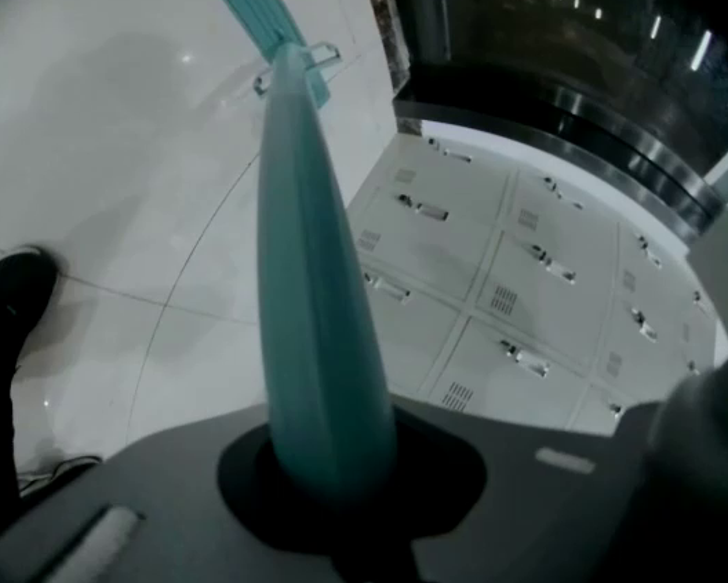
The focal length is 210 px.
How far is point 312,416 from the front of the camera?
62mm

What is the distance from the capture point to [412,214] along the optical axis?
64.9 cm

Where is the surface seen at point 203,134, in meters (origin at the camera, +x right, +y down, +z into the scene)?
(-0.249, -0.258, 0.230)

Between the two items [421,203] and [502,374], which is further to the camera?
[421,203]

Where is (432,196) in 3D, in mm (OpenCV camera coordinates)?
(230, -315, 651)

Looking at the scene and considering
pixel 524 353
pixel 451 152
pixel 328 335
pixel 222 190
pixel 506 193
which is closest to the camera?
pixel 328 335

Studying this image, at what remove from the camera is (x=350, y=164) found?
61.2 cm

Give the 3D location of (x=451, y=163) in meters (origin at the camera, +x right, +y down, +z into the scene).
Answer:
(0.324, -0.463, 0.670)

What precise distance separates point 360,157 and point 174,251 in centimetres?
61.5

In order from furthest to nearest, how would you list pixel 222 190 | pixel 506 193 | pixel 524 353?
pixel 506 193
pixel 524 353
pixel 222 190

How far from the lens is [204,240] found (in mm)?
323

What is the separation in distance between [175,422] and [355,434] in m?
0.690

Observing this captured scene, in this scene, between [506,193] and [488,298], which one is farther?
[506,193]

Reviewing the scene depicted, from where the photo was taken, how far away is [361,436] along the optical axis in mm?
64

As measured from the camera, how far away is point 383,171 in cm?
71.7

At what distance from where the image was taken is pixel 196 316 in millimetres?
367

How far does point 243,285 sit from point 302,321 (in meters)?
0.468

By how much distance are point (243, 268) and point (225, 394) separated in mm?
437

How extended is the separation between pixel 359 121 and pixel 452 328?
2.185 ft

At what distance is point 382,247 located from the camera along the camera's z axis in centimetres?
64.2

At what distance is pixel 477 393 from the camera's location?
480 millimetres

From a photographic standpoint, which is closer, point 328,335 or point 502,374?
point 328,335

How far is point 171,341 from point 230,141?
416 mm
